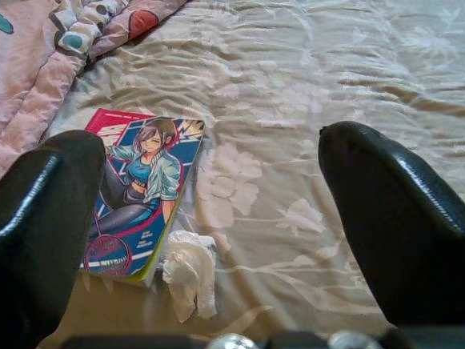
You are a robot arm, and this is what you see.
### How much is the width of the crumpled white tissue near (190, 271)? Use a full sentence.
The real width of the crumpled white tissue near (190, 271) is roughly 0.045 m.

### length the crumpled white tissue near (190, 271) please
Use a full sentence.
Physically, the crumpled white tissue near (190, 271) is about 0.074 m in length.

### If you measured from the camera, would the crumpled white tissue near (190, 271) or the comic book near (135, 196) be closer? Use a full sentence.
Weighing the crumpled white tissue near (190, 271) against the comic book near (135, 196) for camera distance, the nearer is the crumpled white tissue.

